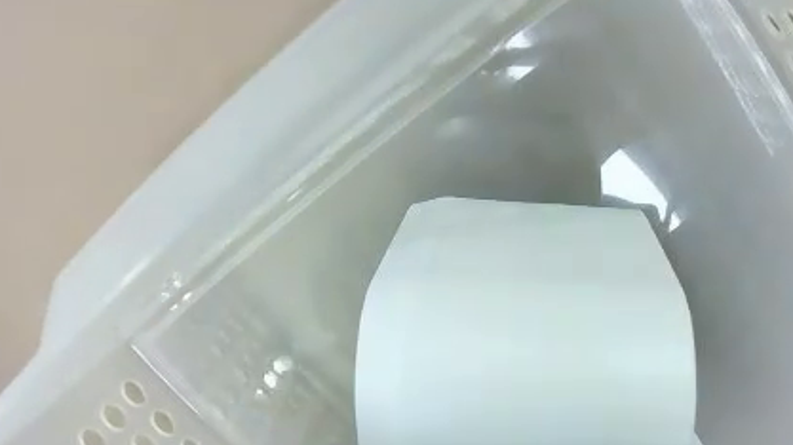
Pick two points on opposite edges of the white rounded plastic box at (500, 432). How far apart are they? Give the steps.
True size ≈ 4.3 cm
Opposite edges: (358, 432), (693, 432)
Size in the image = 693 − 358 = 335 px
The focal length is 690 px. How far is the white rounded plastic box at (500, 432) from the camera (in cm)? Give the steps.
Distance = focal length × true size ÷ size in the image = 690 × 4.3 ÷ 335 = 8.9 cm
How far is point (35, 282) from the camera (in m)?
0.191
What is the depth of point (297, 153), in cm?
16.8
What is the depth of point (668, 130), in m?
0.156
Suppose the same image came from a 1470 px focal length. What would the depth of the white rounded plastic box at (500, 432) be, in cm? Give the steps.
Distance = focal length × true size ÷ size in the image = 1470 × 4.3 ÷ 335 = 18.9 cm
